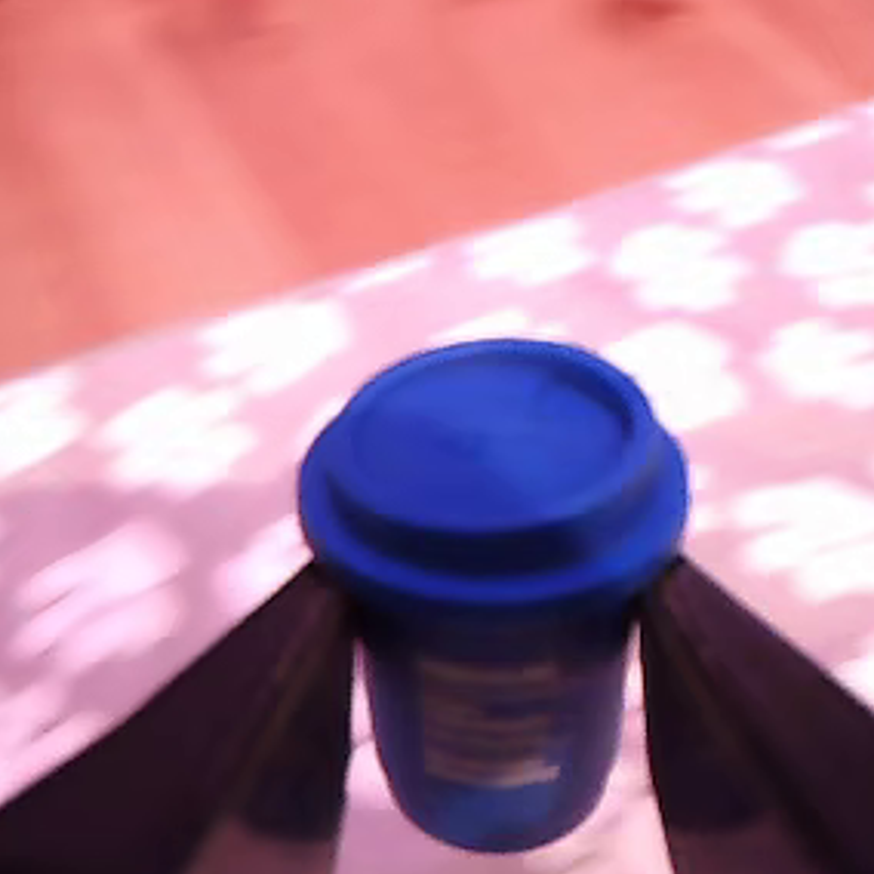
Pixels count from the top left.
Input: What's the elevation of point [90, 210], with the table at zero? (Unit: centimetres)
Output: 0.0 centimeters
